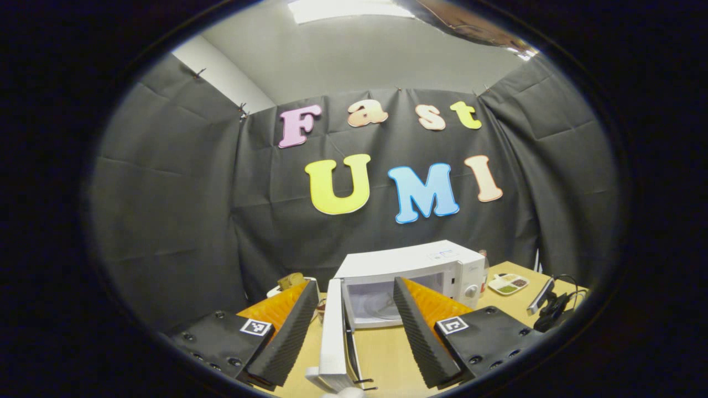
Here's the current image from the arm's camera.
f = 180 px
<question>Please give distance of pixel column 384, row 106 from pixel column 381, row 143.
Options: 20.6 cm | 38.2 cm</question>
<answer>38.2 cm</answer>
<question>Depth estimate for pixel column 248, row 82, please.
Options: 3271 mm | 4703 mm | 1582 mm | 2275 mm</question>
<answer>1582 mm</answer>
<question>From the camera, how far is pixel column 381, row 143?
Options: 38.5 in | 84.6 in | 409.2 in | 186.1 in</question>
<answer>38.5 in</answer>
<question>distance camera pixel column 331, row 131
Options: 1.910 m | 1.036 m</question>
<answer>1.036 m</answer>
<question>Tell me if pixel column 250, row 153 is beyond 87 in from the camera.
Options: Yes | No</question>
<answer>No</answer>
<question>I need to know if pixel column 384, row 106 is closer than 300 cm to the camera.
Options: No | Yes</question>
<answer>Yes</answer>
